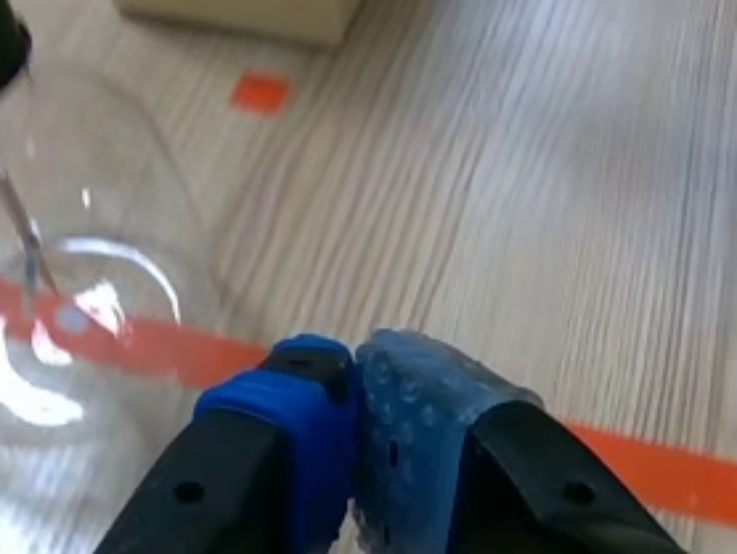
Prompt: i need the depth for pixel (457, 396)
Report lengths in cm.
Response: Roughly 9.6 centimeters

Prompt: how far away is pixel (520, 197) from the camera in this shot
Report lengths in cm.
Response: Roughly 35.6 centimeters

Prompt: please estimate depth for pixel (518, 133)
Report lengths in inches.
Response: Roughly 14.7 inches

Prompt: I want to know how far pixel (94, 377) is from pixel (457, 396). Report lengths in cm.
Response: Roughly 20.9 centimeters

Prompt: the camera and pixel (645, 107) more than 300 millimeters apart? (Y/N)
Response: Y

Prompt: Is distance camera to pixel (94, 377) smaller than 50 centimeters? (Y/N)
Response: Y

